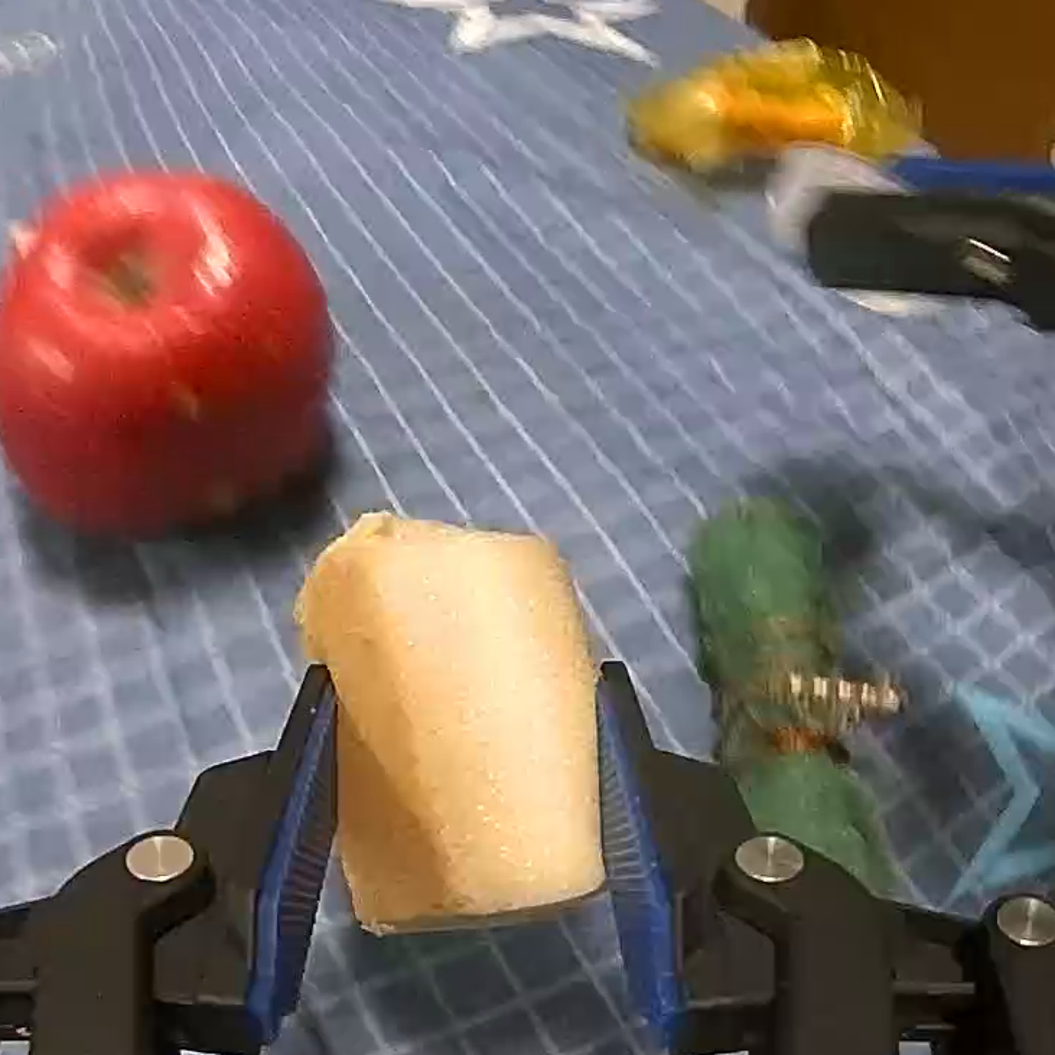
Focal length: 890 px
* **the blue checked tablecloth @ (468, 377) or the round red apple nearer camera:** the round red apple
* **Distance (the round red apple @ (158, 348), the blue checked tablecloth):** 99 millimetres
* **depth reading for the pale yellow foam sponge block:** 100 millimetres
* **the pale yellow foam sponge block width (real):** 33 millimetres
